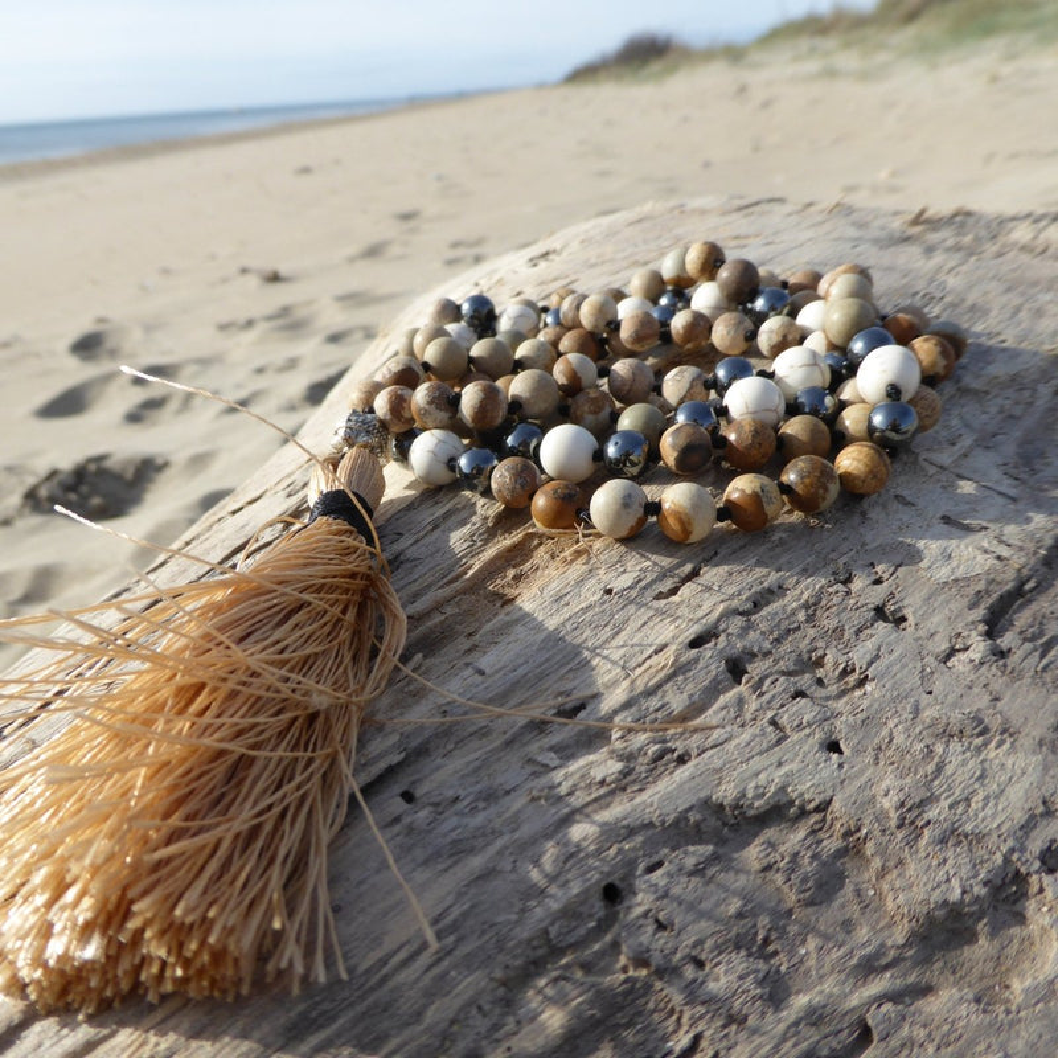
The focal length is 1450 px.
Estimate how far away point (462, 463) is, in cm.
21.0
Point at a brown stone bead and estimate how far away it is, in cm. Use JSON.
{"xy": [810, 483], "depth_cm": 19.3}
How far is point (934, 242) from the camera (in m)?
0.262
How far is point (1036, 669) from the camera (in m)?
0.179
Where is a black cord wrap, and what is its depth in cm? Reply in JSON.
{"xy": [344, 509], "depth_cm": 20.1}
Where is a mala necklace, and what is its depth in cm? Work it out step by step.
Position in the image: (663, 396)
Edges: (340, 427), (948, 374)
Size in the image = sqrt((948 - 340)^2 + (427 - 374)^2) = 610 px
True size: about 9.1 cm
Distance from the camera = focal length * true size / size in the image = 1450 * 9.1 / 610 = 21.6 cm
